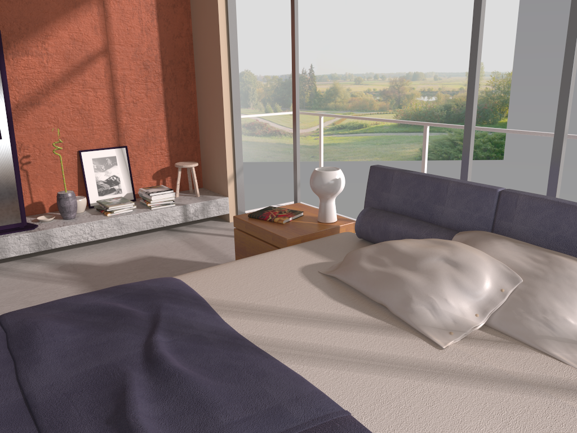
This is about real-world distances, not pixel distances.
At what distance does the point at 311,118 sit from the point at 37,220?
17894 millimetres

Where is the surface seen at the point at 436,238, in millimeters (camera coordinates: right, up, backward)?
(670, -101, -2262)

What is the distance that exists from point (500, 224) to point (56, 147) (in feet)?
12.9

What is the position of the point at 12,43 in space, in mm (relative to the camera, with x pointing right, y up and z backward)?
(-2345, 1465, -4240)

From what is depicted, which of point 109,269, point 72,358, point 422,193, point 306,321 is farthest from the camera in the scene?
point 109,269

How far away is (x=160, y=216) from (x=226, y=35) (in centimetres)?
183

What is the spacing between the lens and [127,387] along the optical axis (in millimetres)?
1453

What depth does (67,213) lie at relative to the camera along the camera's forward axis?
4.41m

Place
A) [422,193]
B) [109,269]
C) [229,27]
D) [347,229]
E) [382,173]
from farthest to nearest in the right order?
[229,27]
[109,269]
[347,229]
[382,173]
[422,193]

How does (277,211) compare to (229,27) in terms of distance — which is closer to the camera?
(277,211)

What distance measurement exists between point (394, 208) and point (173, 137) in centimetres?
315

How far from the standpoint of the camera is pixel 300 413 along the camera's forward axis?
138 cm

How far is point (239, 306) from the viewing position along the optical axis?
81.6 inches

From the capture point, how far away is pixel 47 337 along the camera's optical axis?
5.79 ft

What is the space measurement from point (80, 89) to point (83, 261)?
5.32 ft

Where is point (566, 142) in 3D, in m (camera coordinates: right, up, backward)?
(1.38, 0.37, -2.49)

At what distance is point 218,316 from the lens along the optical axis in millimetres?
1983

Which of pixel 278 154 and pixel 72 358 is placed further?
pixel 278 154

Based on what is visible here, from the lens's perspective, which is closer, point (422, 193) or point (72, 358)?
point (72, 358)

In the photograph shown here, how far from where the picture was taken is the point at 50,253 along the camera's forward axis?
441cm

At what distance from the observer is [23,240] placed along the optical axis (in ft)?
13.4

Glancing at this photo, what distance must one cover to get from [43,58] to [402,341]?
410cm

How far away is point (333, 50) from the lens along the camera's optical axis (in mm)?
20715
